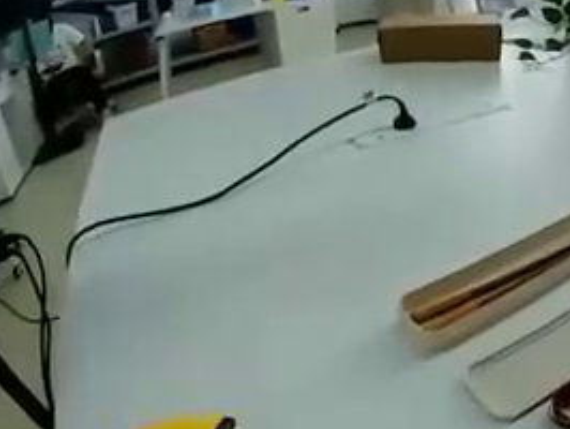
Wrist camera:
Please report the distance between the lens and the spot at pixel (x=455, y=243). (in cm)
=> 43.7 centimetres
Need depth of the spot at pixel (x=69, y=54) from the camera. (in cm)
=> 425.0 centimetres
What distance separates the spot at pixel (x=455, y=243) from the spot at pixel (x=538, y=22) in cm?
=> 78.4 centimetres
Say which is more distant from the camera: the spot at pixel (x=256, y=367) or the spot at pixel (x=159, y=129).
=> The spot at pixel (x=159, y=129)
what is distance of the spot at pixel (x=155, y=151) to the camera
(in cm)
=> 85.7 centimetres
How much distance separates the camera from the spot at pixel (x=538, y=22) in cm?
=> 88.6 centimetres
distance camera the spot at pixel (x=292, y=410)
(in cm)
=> 32.0 centimetres
